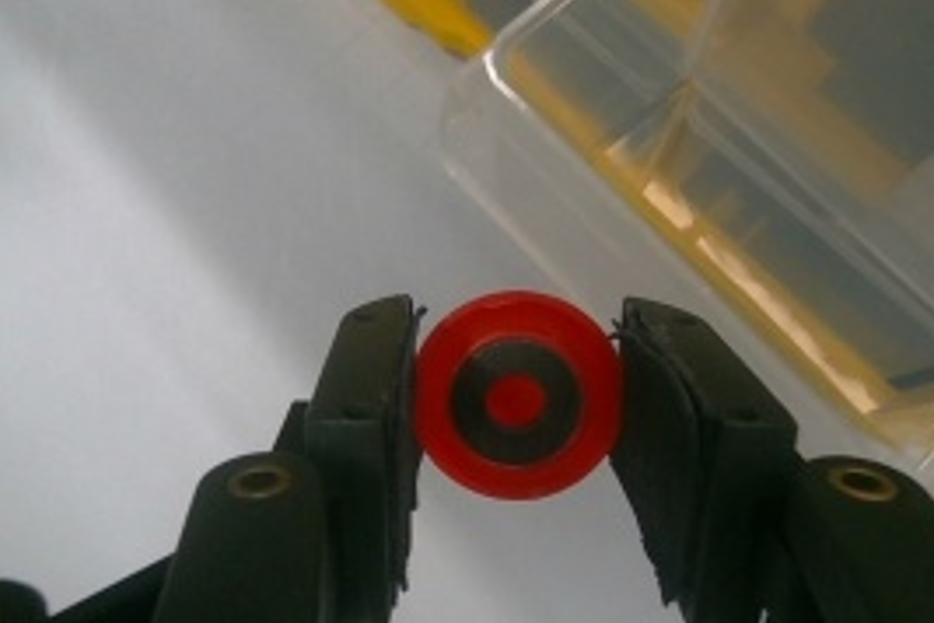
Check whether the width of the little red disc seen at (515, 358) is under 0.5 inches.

No.

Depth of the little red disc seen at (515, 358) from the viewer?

3.5 inches.

